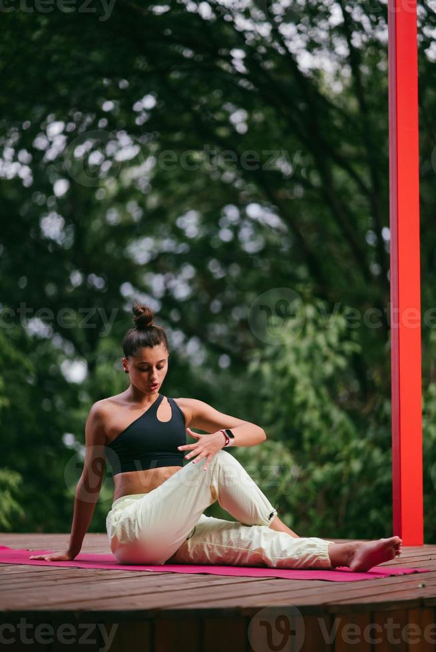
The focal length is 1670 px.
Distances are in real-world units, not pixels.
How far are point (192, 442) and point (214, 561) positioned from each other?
7632 millimetres

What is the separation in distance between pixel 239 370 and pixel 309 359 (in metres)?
6.65

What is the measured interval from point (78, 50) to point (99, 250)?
5.04 meters

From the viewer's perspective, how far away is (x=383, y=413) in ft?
37.8

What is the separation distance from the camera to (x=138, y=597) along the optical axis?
4.04 metres

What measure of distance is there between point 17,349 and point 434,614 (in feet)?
36.9

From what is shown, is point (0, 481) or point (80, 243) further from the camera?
point (80, 243)

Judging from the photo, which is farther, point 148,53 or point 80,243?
point 80,243

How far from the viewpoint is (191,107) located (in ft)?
47.8

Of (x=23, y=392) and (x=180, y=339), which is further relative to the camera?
(x=180, y=339)

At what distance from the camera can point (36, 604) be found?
3.80 m

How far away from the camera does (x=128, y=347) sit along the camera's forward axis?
5.58 metres

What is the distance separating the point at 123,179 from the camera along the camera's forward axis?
60.8 feet

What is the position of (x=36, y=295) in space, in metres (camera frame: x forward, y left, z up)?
(16.28, 1.77, 0.29)

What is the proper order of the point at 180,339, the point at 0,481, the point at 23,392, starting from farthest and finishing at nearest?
the point at 180,339 → the point at 23,392 → the point at 0,481

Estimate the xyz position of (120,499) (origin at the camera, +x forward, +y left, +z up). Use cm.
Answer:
(561, 33, -58)

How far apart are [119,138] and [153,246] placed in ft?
13.4

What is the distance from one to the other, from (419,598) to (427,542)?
736cm

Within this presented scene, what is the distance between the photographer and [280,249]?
18187mm

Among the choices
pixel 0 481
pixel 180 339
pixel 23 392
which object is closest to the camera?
pixel 0 481

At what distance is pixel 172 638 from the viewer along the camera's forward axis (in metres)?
3.76

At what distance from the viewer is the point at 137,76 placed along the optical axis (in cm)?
1365

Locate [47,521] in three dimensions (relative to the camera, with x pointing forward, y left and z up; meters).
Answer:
(16.03, 1.63, -1.88)
